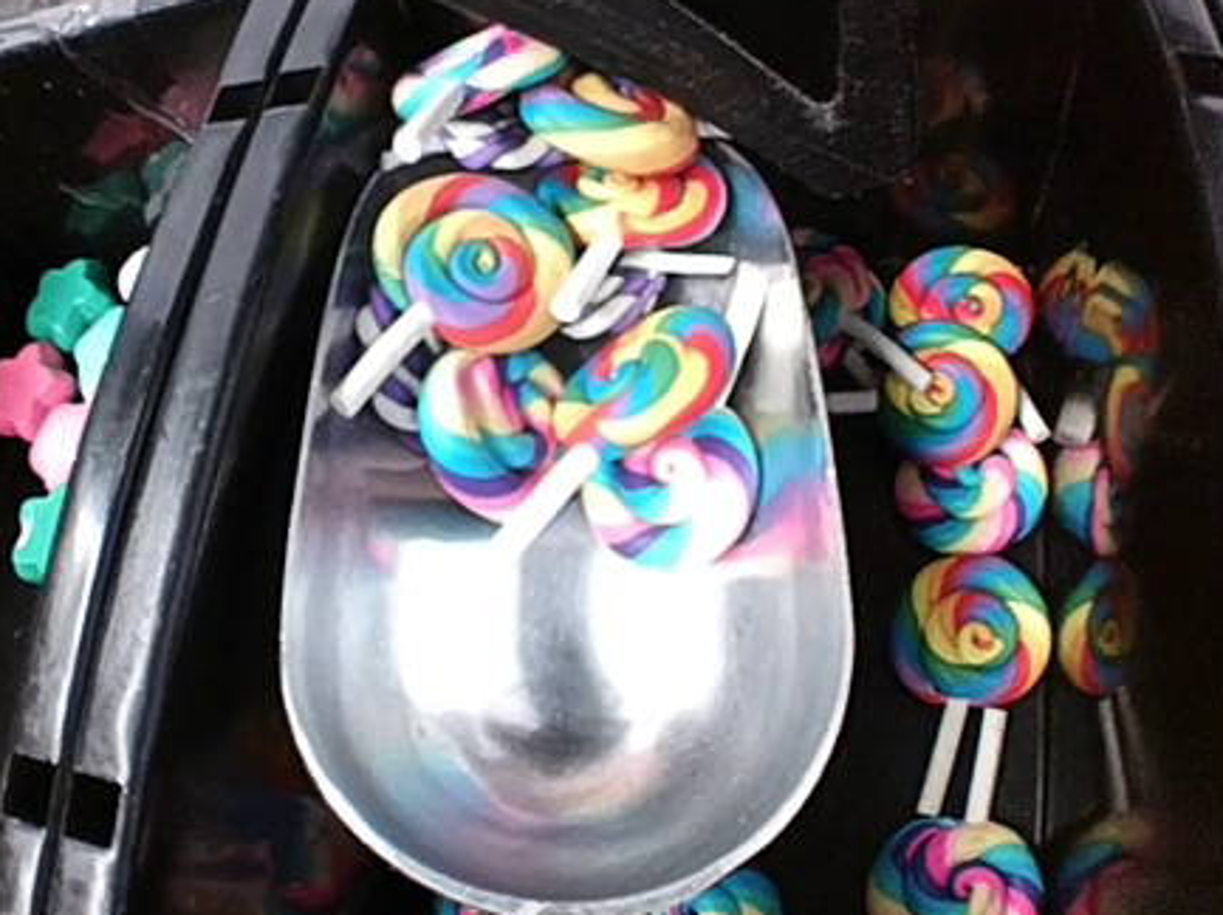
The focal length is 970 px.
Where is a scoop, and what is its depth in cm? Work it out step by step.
Pixel: (563, 730)
Edges: (284, 673), (852, 624)
Size in the image = sqrt((852 - 284)^2 + (673 - 624)^2) = 570 px
Physical size ≈ 5.7 cm
Depth = focal length * physical size / size in the image = 970 * 5.7 / 570 = 9.7 cm
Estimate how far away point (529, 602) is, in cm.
10.9
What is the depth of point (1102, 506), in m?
0.120
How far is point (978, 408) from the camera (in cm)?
14.0
